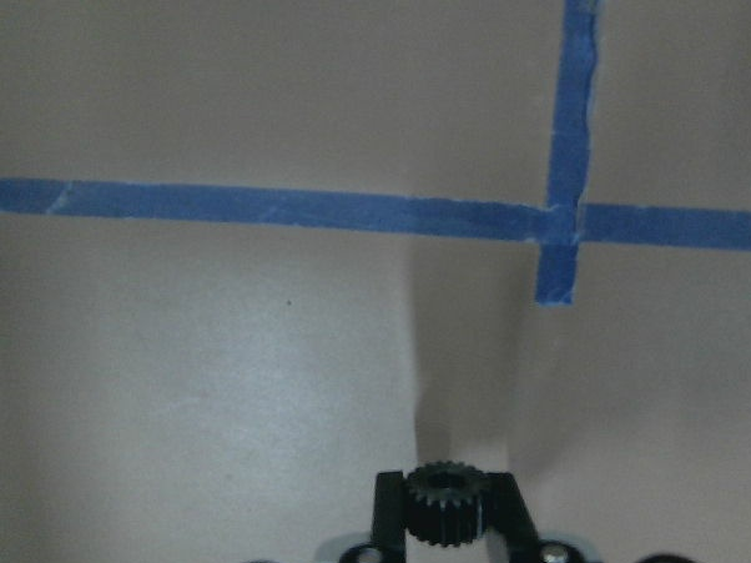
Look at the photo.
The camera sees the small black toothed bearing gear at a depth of 135 mm.
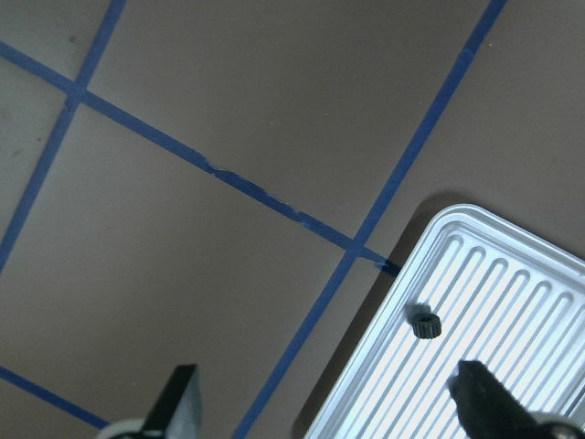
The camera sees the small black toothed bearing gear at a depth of 318 mm.
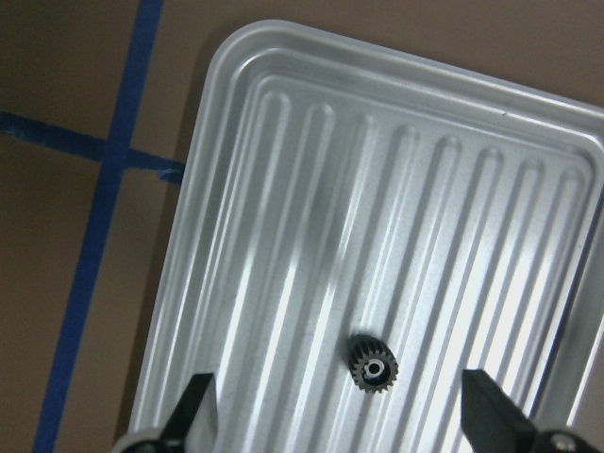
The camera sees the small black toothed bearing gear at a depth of 199 mm.
